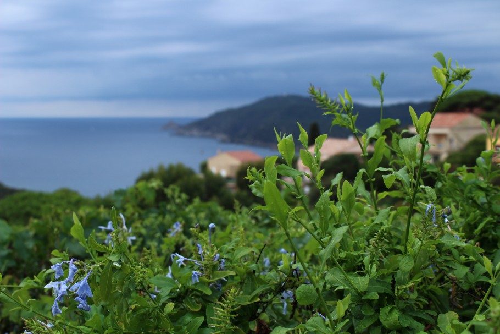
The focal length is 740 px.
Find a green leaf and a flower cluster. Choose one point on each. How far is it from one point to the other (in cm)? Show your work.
Green leaf: pixel (276, 203), depth ≈ 90.4 cm
Flower cluster: pixel (64, 287), depth ≈ 91.7 cm
Difference in the image plane ≈ 28.0 cm
Depth difference = 91.7 − 90.4 = 1.3 cm
Distance = √(difference in the image plane² + depth difference²) = √(28.0² + 1.3²) = 28.0 cm
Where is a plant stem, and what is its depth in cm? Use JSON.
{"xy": [420, 170], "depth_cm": 91.0}
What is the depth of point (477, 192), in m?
0.955
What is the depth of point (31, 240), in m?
1.104
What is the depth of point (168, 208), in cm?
114.5
